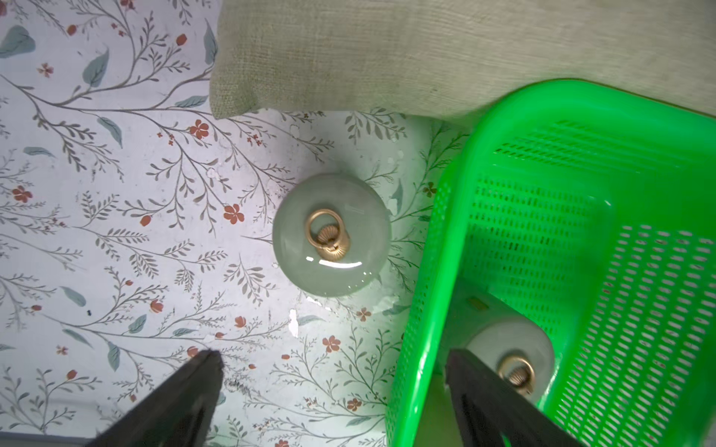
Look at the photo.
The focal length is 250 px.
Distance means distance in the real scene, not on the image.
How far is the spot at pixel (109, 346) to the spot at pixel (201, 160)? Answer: roughly 20.0 centimeters
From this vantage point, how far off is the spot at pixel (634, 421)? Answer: roughly 23.8 centimeters
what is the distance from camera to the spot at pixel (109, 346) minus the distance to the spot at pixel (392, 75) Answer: roughly 11.2 centimeters
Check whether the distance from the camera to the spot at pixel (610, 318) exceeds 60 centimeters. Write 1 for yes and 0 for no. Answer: 0
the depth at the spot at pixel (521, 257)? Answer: roughly 26.4 centimeters
